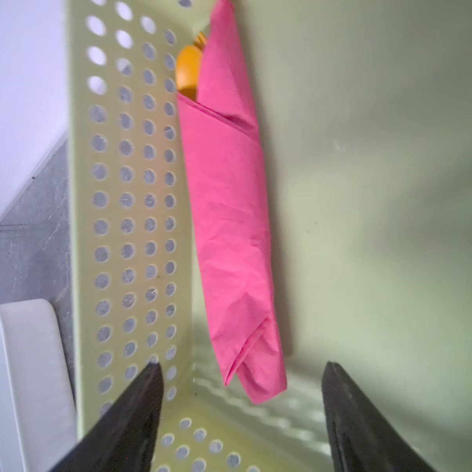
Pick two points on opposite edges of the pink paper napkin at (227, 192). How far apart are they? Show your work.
True size ≈ 19.7 cm
Endpoints: (208, 37), (255, 403)
Apparent size = √((255 - 208)² + (403 - 37)²) = 369 px
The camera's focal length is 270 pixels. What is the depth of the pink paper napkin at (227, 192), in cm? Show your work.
Depth = focal length · true size / apparent size = 270 · 19.7 / 369 = 14.4 cm
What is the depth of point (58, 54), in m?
0.271
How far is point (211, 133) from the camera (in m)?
0.159
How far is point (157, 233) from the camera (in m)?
0.183
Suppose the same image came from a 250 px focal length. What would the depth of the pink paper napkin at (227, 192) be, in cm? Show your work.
Depth = focal length · true size / apparent size = 250 · 19.7 / 369 = 13.3 cm
